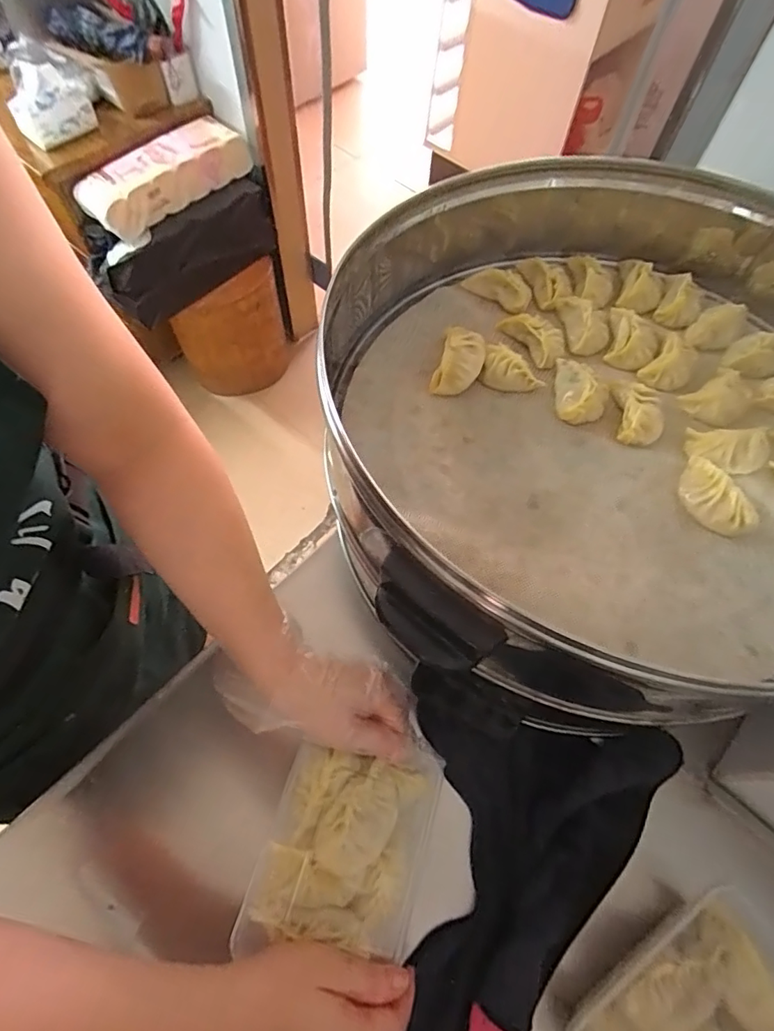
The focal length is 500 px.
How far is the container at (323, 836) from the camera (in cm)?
39.0
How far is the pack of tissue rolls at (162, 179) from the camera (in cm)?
117.3
